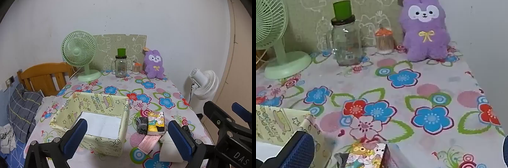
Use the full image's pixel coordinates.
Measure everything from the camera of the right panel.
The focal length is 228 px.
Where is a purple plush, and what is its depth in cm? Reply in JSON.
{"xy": [425, 28], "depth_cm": 64.1}
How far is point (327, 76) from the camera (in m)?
0.620
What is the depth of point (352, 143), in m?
0.383
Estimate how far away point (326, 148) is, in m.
0.340
